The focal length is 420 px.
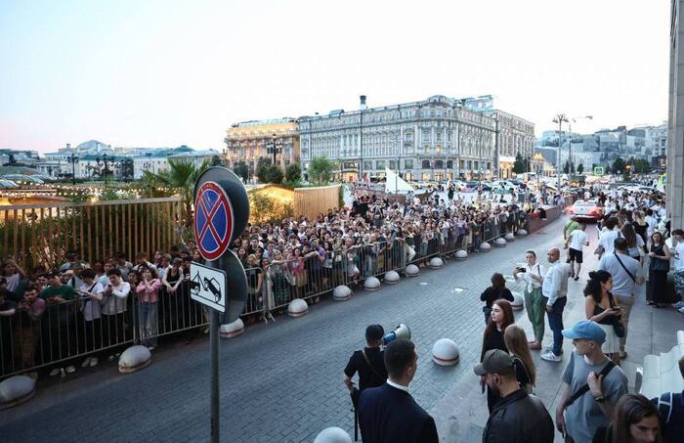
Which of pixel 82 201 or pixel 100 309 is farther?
pixel 82 201

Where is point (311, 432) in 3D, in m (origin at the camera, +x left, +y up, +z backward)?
(0.38, -2.59, -5.10)

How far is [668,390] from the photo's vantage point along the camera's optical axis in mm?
3926

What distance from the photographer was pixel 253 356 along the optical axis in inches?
291

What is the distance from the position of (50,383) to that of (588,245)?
1862 cm

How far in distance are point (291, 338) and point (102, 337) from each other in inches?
132

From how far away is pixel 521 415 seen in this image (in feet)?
8.97

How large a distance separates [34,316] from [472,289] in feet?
32.5

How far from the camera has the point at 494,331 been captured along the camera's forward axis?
4.82 meters

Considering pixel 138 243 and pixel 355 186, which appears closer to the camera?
pixel 138 243

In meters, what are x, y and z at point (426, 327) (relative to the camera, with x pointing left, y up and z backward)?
(-1.78, -2.23, -8.77)

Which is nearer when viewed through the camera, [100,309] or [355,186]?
[100,309]

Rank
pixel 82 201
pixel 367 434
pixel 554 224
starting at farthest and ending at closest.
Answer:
pixel 554 224 → pixel 82 201 → pixel 367 434

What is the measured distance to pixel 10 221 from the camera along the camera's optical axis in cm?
1004

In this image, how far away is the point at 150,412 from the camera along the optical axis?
18.5 ft

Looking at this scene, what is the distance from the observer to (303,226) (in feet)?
53.8

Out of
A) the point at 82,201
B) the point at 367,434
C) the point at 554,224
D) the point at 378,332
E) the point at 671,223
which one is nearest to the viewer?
the point at 367,434

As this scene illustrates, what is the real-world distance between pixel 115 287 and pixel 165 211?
5541 mm

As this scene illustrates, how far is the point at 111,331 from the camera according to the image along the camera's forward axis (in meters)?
7.42

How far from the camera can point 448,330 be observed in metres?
8.57

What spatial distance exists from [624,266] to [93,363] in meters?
8.96

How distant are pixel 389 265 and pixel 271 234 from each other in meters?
4.31

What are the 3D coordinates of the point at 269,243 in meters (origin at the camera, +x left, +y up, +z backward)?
(1.96, -0.60, -11.17)
